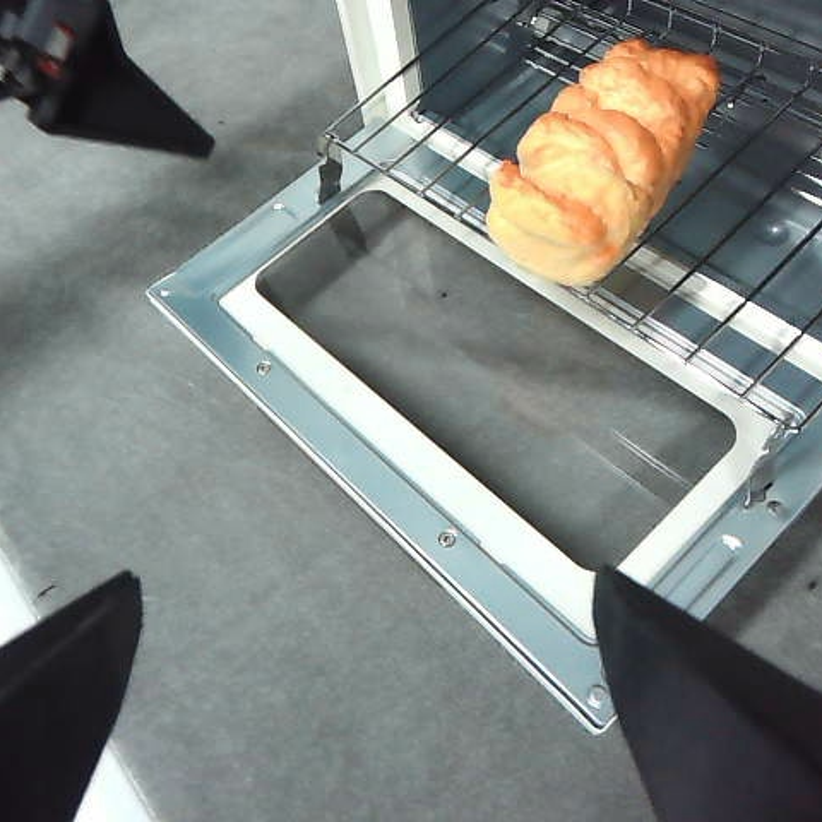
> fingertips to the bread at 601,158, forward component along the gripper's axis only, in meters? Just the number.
0.189
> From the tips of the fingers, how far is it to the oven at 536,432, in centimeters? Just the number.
25.0
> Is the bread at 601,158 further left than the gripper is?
No.
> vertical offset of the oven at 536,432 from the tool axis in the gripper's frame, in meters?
0.068 down
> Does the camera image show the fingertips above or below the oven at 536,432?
Below.
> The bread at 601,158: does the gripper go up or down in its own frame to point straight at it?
up
